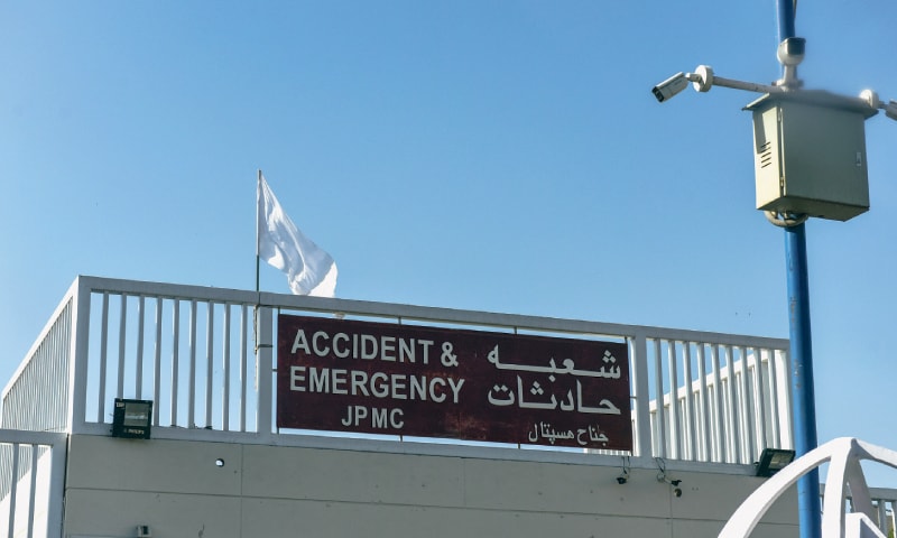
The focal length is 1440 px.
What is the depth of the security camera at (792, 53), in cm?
1071.9
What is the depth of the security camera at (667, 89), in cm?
1068.8
